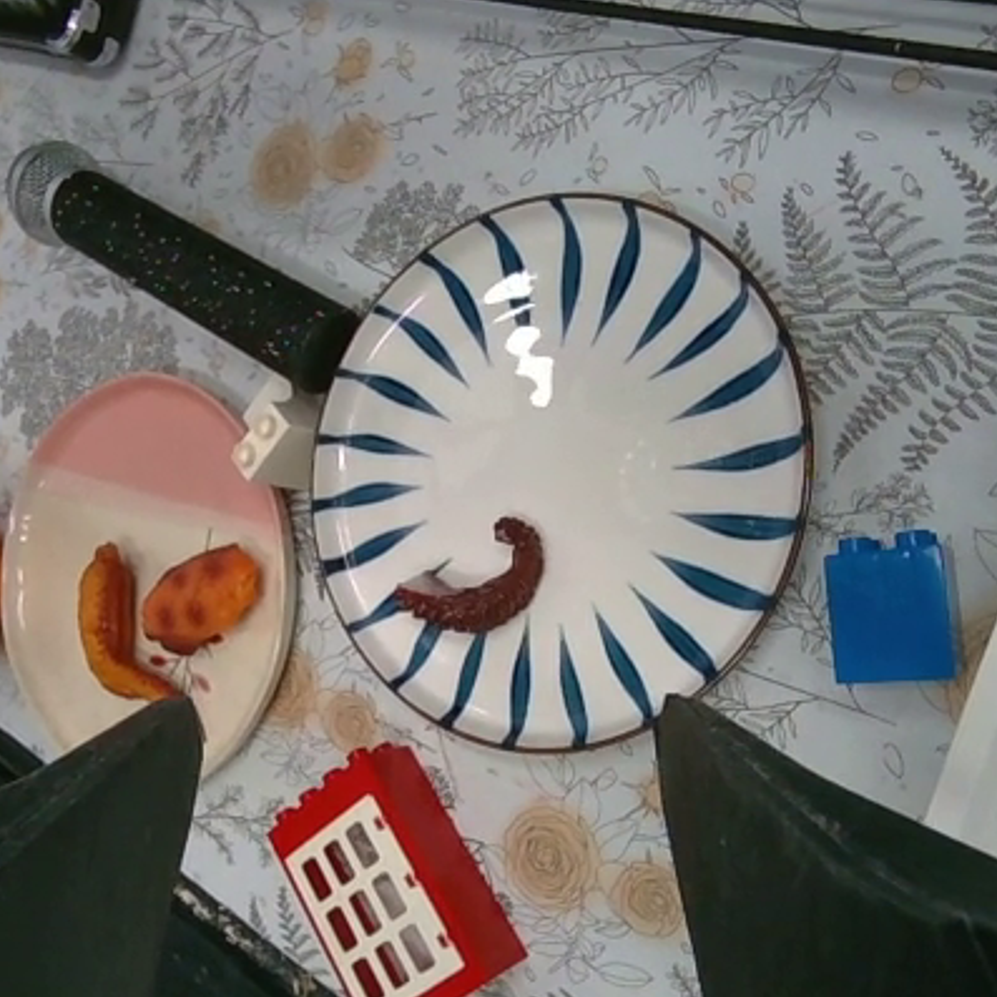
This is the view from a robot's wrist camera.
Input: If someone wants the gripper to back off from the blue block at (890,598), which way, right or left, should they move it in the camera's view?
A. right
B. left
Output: B
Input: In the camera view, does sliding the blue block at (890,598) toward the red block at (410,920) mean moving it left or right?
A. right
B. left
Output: B
